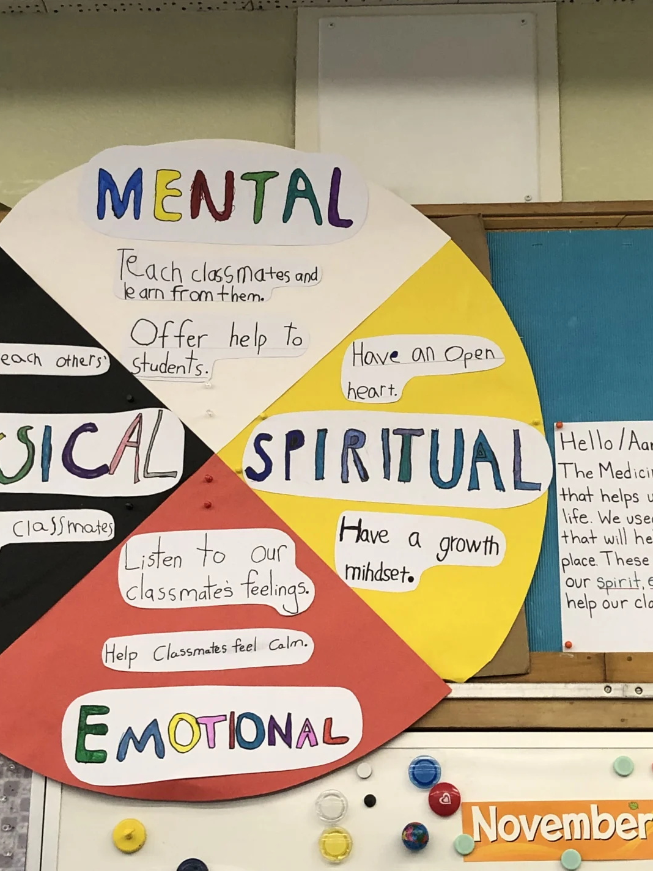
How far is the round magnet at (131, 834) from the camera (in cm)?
110.4
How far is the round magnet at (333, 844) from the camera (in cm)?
110.1
